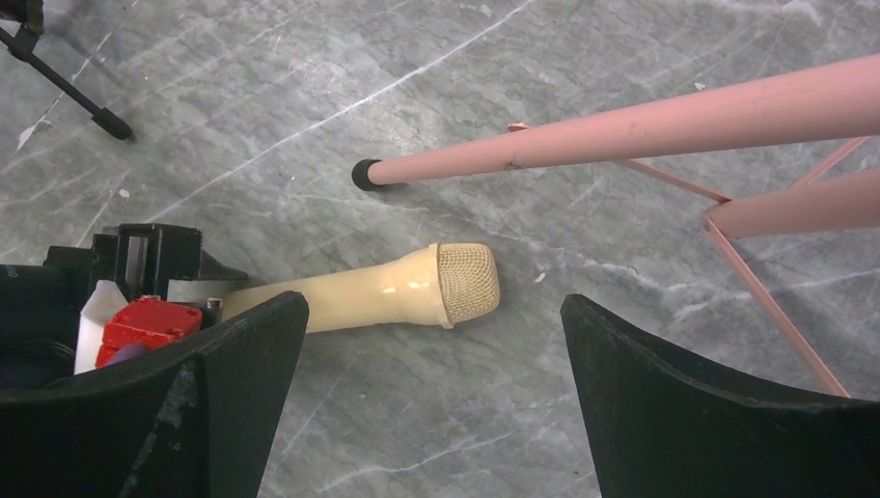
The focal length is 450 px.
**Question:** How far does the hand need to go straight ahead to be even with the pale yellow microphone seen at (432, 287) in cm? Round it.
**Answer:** Approx. 6 centimeters.

